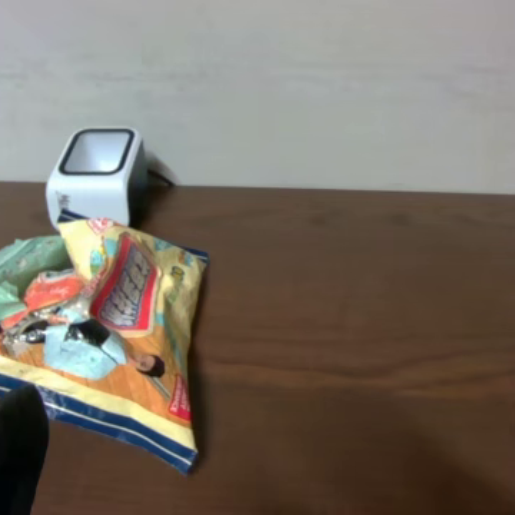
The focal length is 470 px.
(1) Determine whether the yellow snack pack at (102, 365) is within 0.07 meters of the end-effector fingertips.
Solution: No.
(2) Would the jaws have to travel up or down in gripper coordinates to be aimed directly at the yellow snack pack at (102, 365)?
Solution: Down.
